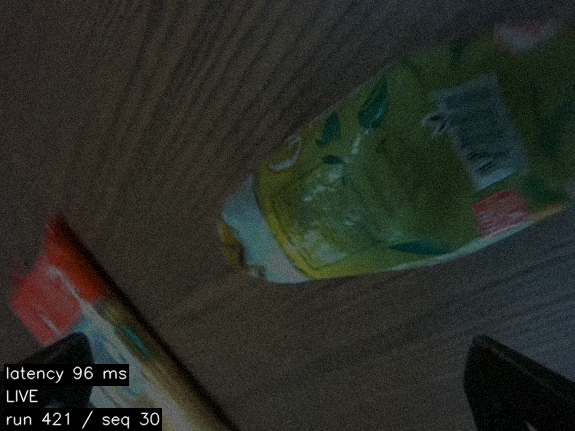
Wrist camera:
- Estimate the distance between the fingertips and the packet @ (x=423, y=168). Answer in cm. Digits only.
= 7.2
